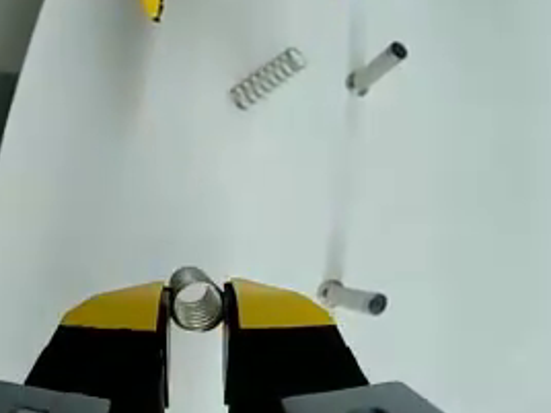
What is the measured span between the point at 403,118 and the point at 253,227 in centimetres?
12.6

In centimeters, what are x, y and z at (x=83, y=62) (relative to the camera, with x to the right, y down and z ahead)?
(-11.3, -8.3, 22.8)

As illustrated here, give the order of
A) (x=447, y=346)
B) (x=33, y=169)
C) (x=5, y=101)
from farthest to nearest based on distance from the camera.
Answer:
(x=447, y=346), (x=5, y=101), (x=33, y=169)

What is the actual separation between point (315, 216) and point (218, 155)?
68mm

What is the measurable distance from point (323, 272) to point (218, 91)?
0.412ft

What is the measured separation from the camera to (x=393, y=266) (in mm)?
274

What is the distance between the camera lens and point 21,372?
0.680ft

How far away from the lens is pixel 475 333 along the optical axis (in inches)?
11.45

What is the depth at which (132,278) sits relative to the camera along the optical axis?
9.02 inches

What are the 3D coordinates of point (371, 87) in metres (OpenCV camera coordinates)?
(0.066, -0.076, 0.281)

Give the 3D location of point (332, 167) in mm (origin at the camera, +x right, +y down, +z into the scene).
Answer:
(35, -23, 267)

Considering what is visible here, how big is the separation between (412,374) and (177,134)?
222mm

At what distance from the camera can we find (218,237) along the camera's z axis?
24.5cm

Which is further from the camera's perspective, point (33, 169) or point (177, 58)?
point (177, 58)

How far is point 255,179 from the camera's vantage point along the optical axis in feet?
0.830

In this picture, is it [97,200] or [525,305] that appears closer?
[97,200]

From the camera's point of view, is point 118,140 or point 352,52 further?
point 352,52

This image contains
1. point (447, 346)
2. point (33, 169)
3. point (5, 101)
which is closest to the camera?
point (33, 169)

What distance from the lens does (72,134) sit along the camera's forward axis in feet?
0.736

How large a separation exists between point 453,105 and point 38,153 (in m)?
0.281

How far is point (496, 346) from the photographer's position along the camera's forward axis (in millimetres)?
296

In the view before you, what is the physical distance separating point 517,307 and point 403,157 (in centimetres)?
16.2

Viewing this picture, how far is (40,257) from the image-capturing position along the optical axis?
21.5 cm
